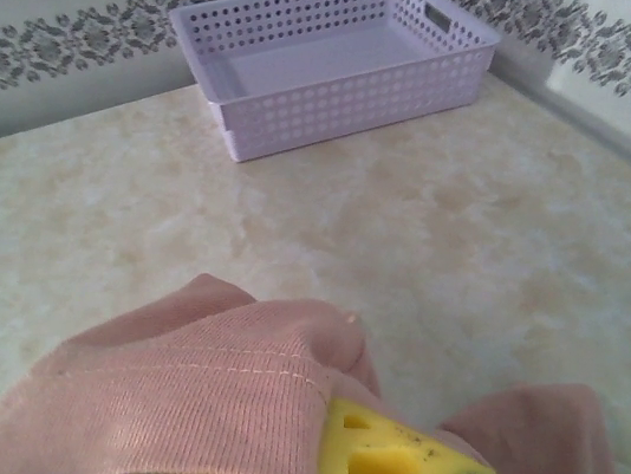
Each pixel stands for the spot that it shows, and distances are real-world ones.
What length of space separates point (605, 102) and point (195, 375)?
0.616 meters

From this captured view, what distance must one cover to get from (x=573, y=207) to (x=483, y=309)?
0.165 m

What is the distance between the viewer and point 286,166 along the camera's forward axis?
1.686ft

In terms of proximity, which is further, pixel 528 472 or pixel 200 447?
pixel 528 472

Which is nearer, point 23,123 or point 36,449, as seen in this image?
point 36,449

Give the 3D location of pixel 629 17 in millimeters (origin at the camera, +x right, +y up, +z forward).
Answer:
(329, 230, 491)

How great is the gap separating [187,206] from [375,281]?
208mm

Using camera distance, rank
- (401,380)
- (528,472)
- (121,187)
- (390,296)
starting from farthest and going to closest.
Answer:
1. (121,187)
2. (390,296)
3. (401,380)
4. (528,472)

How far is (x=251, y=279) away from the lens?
0.410 m

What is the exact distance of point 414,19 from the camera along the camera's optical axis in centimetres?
66.3

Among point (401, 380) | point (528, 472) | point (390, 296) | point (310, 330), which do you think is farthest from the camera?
point (390, 296)

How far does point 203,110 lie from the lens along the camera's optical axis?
59.3 centimetres

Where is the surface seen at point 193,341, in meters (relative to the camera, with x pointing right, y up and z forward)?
(-0.022, -0.019, 0.082)

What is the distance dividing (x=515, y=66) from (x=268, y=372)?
0.679 metres

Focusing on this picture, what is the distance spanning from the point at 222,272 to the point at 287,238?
2.74 inches

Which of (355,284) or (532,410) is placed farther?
(355,284)

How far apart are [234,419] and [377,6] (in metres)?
0.748

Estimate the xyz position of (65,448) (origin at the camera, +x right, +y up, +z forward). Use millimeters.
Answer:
(-39, -33, 71)

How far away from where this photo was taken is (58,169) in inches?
20.52

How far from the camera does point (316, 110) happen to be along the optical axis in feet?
1.644

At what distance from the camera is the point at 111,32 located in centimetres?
59.2

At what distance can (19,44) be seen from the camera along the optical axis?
21.71 inches

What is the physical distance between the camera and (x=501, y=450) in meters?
0.285
